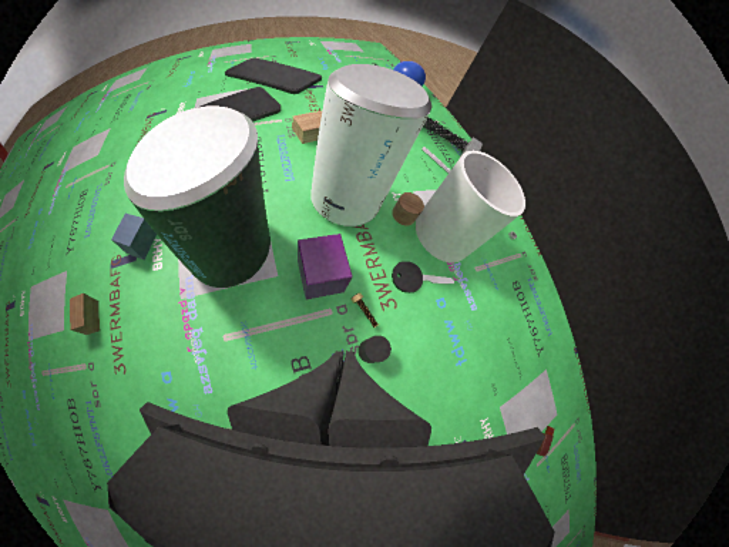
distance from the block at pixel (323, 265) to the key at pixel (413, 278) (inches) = 3
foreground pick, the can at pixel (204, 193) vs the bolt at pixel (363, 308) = can
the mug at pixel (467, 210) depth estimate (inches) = 7
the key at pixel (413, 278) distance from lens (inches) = 8
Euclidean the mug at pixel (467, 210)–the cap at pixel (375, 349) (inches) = 5
